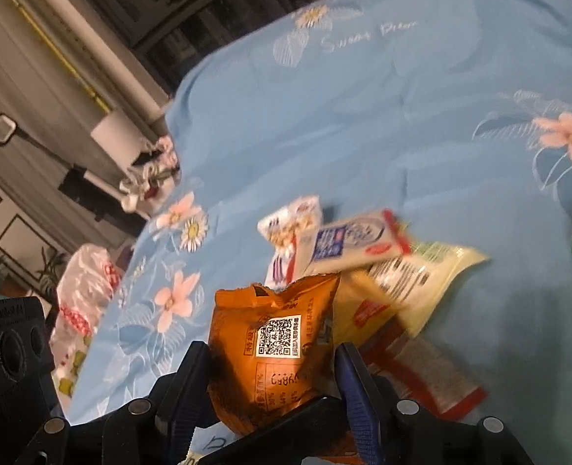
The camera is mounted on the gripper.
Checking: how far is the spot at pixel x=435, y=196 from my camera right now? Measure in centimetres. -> Looks like 26 centimetres.
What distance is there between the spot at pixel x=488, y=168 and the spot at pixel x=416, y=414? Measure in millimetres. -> Best guess: 270 millimetres.
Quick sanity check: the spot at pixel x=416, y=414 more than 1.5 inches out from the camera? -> yes
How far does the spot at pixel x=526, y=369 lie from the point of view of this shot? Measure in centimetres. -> That's 13 centimetres.
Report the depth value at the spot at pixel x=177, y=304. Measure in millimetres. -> Roughly 350 millimetres.
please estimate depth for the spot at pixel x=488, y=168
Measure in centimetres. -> Close to 25 centimetres.
